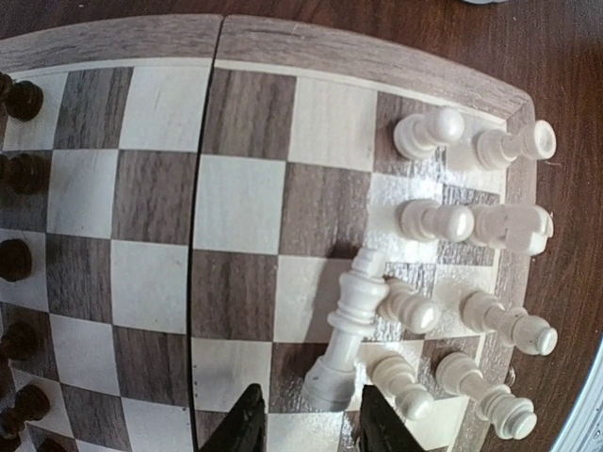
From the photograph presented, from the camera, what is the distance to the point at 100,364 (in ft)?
0.312

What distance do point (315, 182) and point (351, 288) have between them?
0.120ft

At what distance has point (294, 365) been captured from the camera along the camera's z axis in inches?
4.21

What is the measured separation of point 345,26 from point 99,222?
0.133m

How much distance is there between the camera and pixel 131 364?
0.097 meters

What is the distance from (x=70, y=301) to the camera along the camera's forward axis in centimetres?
9.2

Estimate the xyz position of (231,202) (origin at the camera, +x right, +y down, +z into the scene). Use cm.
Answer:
(-2.5, -1.0, 10.0)

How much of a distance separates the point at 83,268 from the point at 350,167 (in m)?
0.101

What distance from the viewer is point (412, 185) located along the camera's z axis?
10.9 centimetres

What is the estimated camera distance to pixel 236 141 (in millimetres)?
98

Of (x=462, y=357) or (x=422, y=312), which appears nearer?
(x=422, y=312)

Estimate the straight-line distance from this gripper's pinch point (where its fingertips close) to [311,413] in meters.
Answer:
0.023

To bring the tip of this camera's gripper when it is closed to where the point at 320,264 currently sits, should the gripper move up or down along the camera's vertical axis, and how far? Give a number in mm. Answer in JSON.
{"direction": "up", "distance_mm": 43}

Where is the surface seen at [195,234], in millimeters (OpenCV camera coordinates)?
(-37, 0, 98)

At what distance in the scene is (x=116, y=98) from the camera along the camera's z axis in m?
0.090

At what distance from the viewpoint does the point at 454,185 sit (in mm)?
113

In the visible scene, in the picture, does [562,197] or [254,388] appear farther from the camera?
[562,197]

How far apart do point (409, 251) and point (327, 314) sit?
0.121ft

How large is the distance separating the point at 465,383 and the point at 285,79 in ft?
0.423

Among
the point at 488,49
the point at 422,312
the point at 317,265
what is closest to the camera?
the point at 422,312

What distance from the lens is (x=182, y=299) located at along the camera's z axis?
0.099m

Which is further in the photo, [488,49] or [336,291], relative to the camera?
[488,49]

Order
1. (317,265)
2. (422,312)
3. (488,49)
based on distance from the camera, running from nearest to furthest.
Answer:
(422,312) → (317,265) → (488,49)

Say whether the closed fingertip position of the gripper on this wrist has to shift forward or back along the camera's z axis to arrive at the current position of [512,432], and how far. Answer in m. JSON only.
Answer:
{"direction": "back", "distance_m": 0.020}

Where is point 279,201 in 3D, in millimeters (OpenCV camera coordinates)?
(-10, -11, 102)

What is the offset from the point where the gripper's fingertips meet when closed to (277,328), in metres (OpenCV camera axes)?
(-0.012, -0.021, 0.012)

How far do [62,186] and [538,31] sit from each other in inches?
10.91
